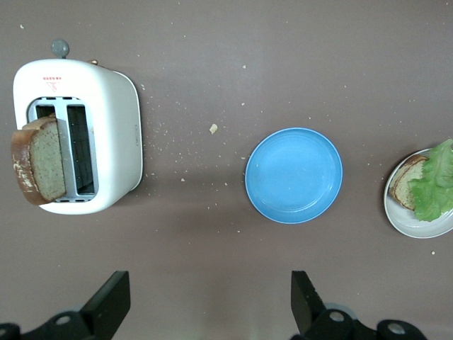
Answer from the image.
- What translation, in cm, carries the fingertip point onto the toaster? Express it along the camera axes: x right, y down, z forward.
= (-17.8, -16.4, 21.2)
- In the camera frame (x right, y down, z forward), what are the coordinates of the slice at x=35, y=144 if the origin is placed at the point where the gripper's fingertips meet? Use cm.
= (-22.4, -9.7, 16.6)
